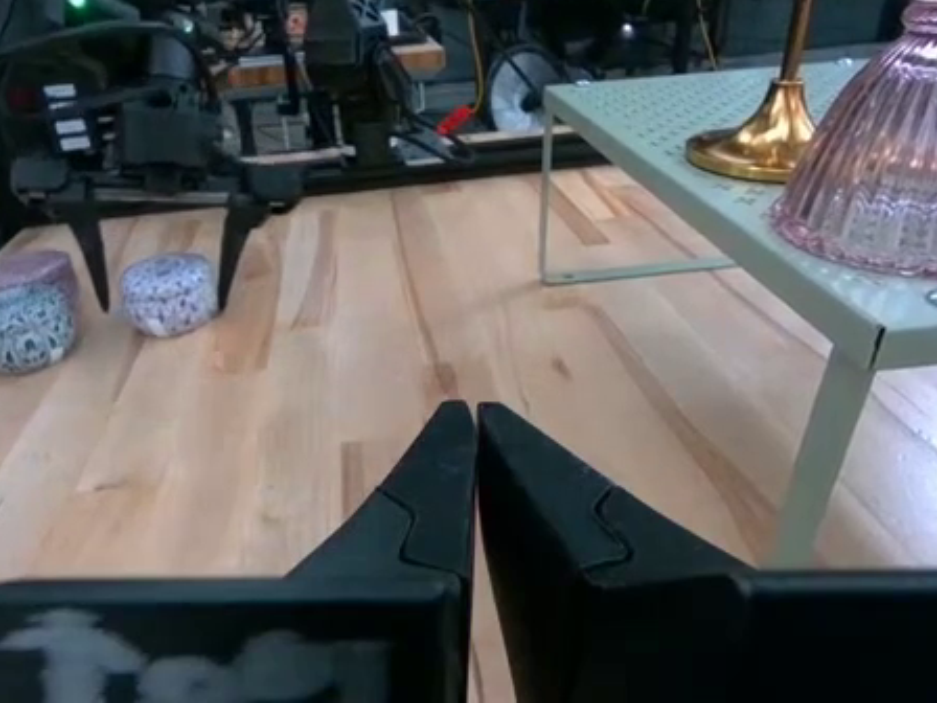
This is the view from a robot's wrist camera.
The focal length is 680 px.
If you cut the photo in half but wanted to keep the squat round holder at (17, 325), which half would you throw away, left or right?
right
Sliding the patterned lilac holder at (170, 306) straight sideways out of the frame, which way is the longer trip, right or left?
right
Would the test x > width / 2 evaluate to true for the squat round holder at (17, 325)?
no
